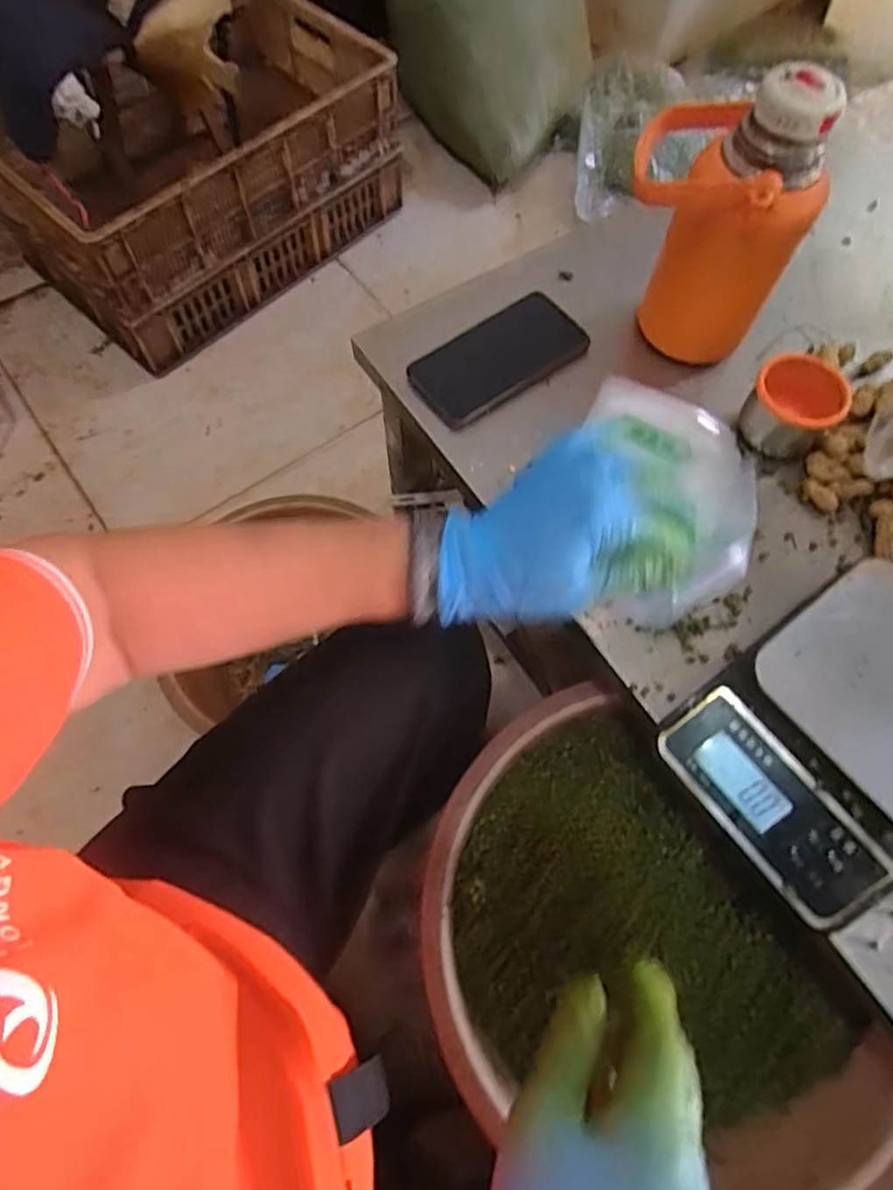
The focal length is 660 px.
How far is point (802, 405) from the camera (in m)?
0.506
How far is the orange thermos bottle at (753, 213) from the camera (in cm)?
52.1
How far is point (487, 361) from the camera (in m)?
0.565
